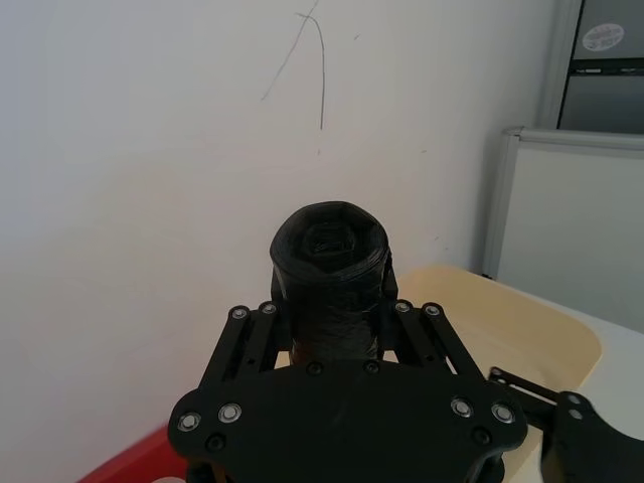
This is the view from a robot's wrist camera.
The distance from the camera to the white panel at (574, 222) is 34.8 inches.
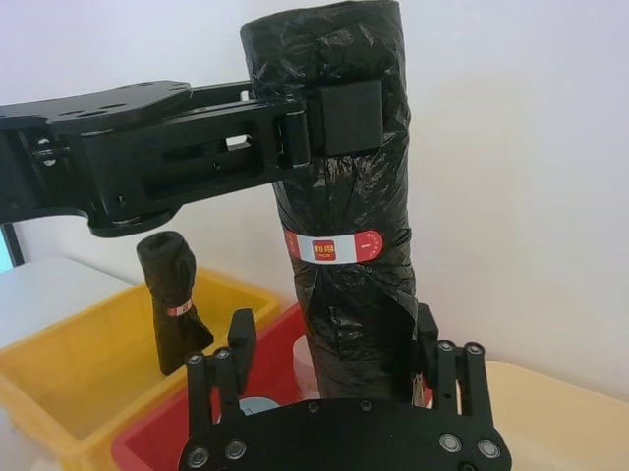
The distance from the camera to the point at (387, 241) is 4.8 inches.
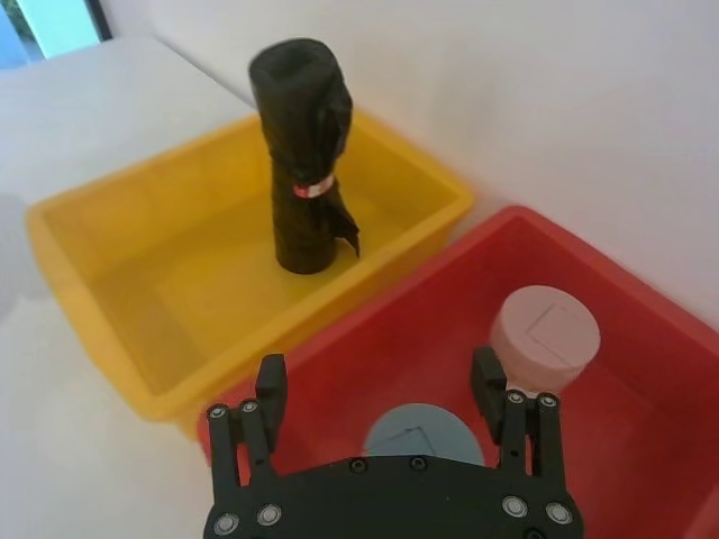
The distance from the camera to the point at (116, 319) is 11.9 inches.
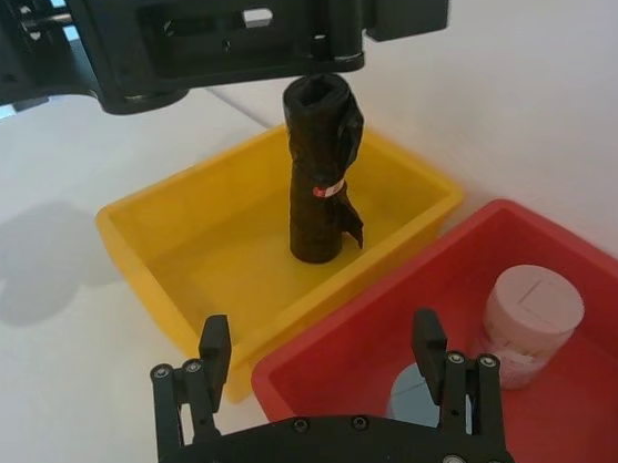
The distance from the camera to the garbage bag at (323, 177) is 12.1 inches.
